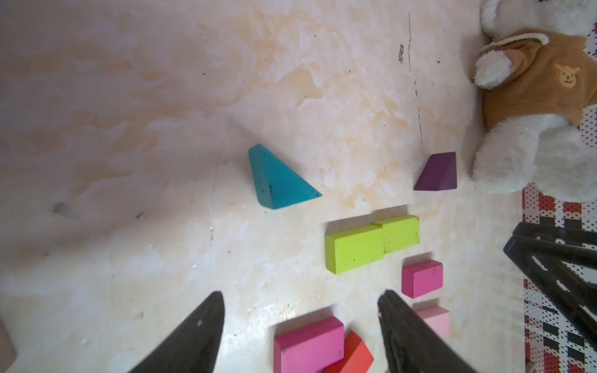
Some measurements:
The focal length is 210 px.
**Question:** Would it be accurate to say the purple wedge at pixel (x=438, y=173) is farther from the camera than the teal wedge at pixel (x=278, y=181)?
**Answer:** yes

**Question:** Would telling the robot to swing its gripper rightward in the camera frame send it away from it or toward it, with respect to the purple wedge at pixel (x=438, y=173)?
**Answer:** toward it

**Question:** To get the purple wedge at pixel (x=438, y=173) sharp after focusing on the teal wedge at pixel (x=278, y=181), would the focus have to move closer in?
**Answer:** no

**Question:** Shifting my gaze from the teal wedge at pixel (x=278, y=181) to the purple wedge at pixel (x=438, y=173) in this shot, do my eyes move right or left?
**Answer:** right

